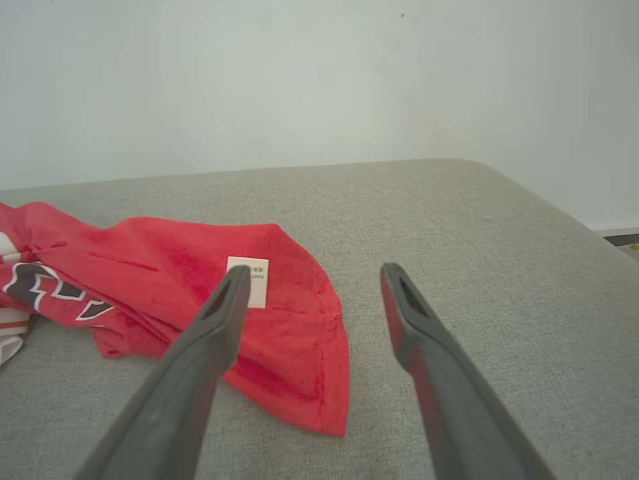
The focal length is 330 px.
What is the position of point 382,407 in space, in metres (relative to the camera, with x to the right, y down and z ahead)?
(0.037, 0.098, 0.183)

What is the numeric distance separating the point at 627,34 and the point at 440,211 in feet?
2.112

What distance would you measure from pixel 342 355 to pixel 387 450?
0.059 metres

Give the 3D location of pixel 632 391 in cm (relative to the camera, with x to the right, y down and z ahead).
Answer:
(19.8, 9.5, 18.5)

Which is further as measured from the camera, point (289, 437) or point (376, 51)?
point (376, 51)

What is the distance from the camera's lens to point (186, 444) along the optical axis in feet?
0.199

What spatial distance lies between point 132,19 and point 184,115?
157 mm

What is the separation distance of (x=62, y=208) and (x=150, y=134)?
0.985 ft

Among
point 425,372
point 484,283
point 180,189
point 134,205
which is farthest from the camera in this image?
point 180,189

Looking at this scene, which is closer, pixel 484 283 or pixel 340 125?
pixel 484 283

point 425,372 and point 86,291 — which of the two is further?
point 86,291

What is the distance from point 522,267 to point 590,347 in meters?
0.083

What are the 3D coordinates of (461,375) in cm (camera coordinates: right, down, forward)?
(3.1, 3.0, 6.8)

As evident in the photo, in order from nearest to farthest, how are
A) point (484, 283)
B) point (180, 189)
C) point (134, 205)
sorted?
point (484, 283), point (134, 205), point (180, 189)

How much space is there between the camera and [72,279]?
205mm

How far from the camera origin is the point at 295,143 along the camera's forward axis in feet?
2.171

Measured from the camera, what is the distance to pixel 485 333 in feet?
0.719

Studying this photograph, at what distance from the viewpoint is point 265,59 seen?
0.592m

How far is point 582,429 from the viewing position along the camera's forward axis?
0.554 ft

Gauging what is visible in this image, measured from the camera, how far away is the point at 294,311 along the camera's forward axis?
21.6 centimetres

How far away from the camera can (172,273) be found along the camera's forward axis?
21.4 cm

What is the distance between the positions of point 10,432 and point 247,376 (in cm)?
14.1

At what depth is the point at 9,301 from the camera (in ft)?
0.677
